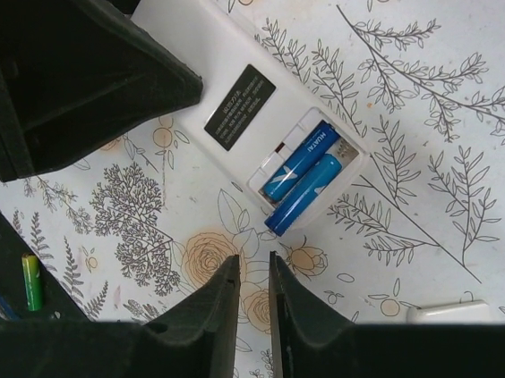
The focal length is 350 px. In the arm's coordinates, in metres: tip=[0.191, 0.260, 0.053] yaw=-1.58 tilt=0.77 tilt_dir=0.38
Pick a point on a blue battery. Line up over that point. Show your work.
Blue battery: pixel (323, 138)
Going straight down, the gripper lands at: (281, 242)
Offset right in the image ≈ 0.024 m
Offset up in the image ≈ 0.053 m
Image right, in the arm's axes = (cos(yaw), sin(yaw)) = (cos(-1.58), sin(-1.58)) = (-0.009, -1.000)
Image up, in the arm's axes = (-sin(yaw), cos(yaw)) = (1.000, -0.009)
Move = offset right × image right + offset up × image up = 0.024 × (-0.009, -1.000) + 0.053 × (1.000, -0.009) = (0.053, -0.024) m
Target = tip + move = (0.191, 0.260) + (0.053, -0.024) = (0.244, 0.236) m
Distance to move = √(0.053² + (-0.024)²) = 0.058 m
Lined up before the move (within 0.02 m)? 0.058 ≥ 0.02, so no
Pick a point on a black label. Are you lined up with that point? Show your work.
Black label: pixel (252, 89)
Going straight down, the gripper lands at: (281, 242)
Offset right in the image ≈ -0.009 m
Offset up in the image ≈ 0.074 m
Image right, in the arm's axes = (cos(yaw), sin(yaw)) = (cos(-1.58), sin(-1.58)) = (-0.009, -1.000)
Image up, in the arm's axes = (-sin(yaw), cos(yaw)) = (1.000, -0.009)
Move = offset right × image right + offset up × image up = -0.009 × (-0.009, -1.000) + 0.074 × (1.000, -0.009) = (0.074, 0.008) m
Target = tip + move = (0.191, 0.260) + (0.074, 0.008) = (0.265, 0.268) m
Distance to move = √(0.074² + 0.008²) = 0.074 m
Lined up (within 0.02 m)? 0.074 ≥ 0.02, so no
